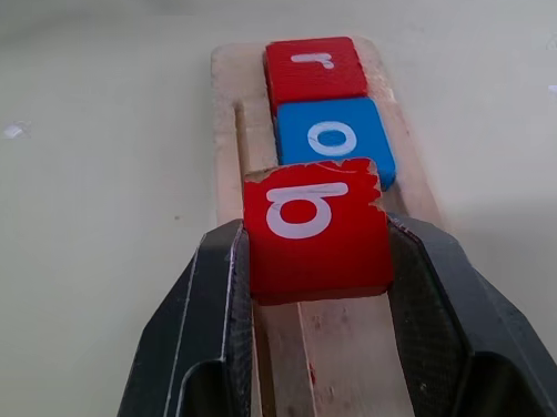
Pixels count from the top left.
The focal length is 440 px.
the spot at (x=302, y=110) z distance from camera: 13.7 cm
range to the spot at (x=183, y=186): 13.3 cm
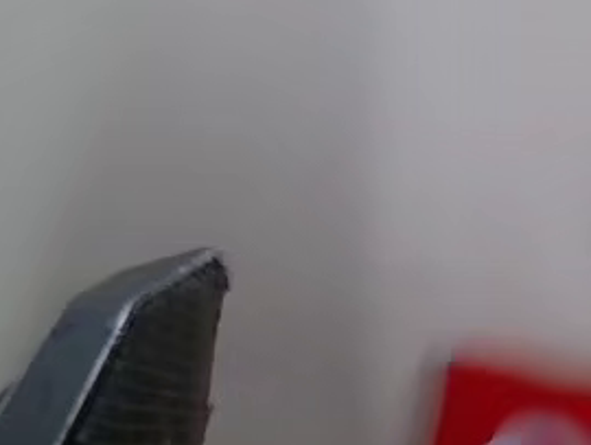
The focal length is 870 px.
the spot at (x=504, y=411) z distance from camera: 10.4 cm
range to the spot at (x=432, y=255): 12.6 cm
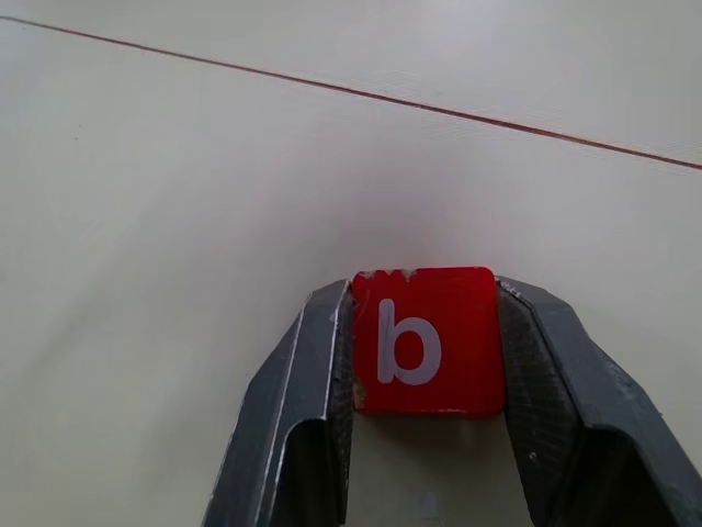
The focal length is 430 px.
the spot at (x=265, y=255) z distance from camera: 11.9 cm
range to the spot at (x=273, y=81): 15.7 cm
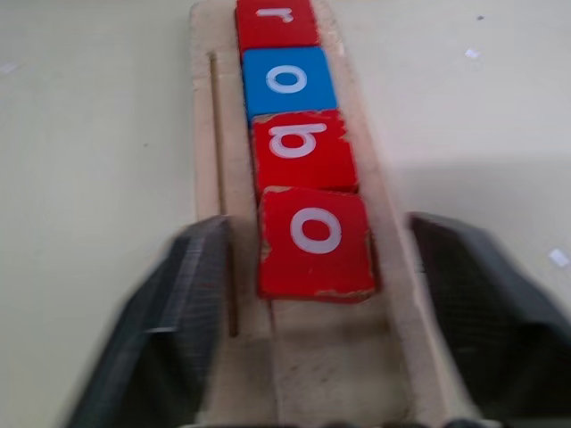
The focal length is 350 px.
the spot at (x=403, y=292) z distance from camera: 9.9 cm
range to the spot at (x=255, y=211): 10.8 cm
